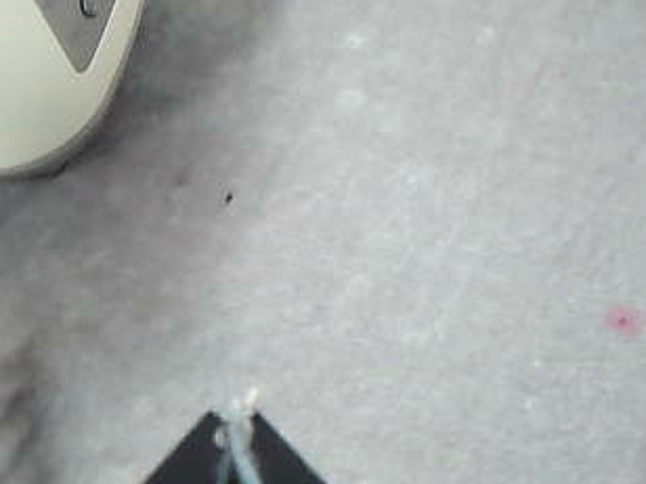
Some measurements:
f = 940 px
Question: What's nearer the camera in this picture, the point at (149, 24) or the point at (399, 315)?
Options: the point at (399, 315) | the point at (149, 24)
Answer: the point at (399, 315)

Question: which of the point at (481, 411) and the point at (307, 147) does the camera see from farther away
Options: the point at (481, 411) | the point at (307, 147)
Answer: the point at (307, 147)

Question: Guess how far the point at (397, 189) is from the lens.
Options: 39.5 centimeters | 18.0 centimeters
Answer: 39.5 centimeters

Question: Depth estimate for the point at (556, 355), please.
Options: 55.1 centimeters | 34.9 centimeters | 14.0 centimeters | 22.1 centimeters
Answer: 34.9 centimeters

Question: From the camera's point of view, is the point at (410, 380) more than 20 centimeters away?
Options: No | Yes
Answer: Yes

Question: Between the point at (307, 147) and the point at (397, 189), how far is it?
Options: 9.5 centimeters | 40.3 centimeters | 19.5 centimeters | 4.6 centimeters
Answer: 4.6 centimeters

